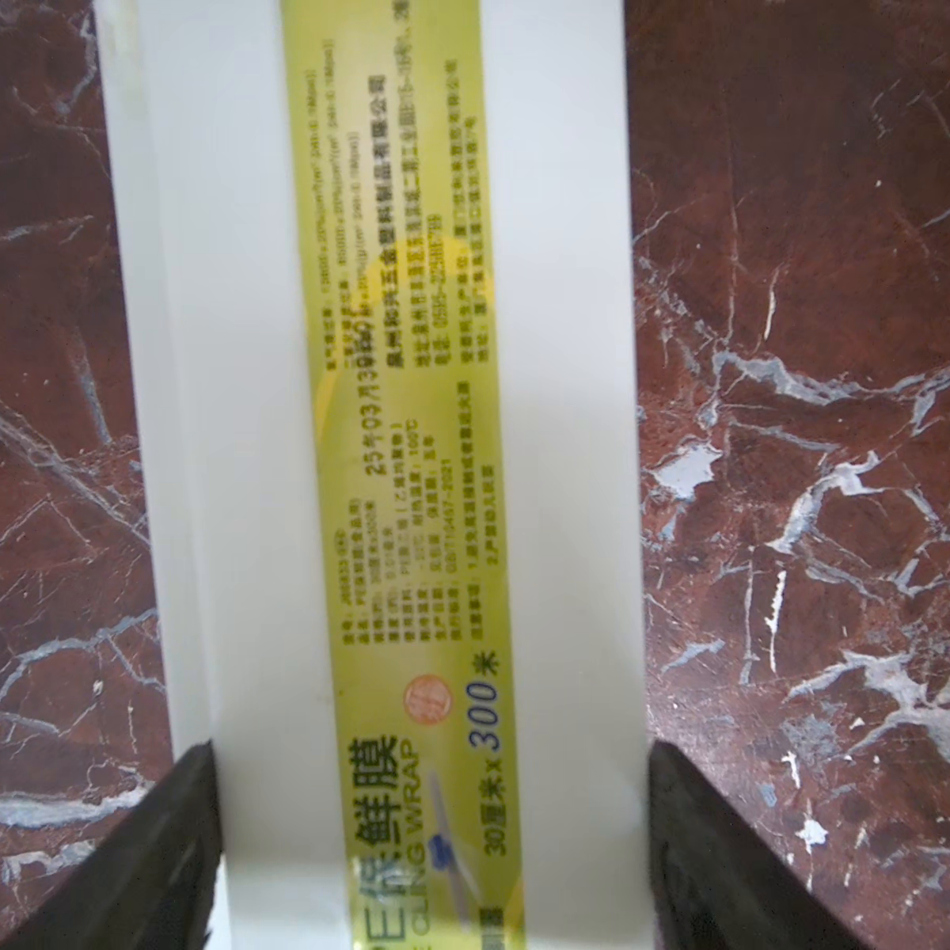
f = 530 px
- How much farther forward along the gripper's pointing direction is the yellow-green label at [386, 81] than the fingertips? Use centimetres. Answer in a sentence.
- For the fingertips to be even with the yellow-green label, the arm must advance 3.4 centimeters.
- How far do the fingertips need to slide left or right to match up with the yellow-green label? Use centimetres. Answer in a sentence.
- The left/right displacement of the yellow-green label relative to the tool tip is 0.7 centimeters left.
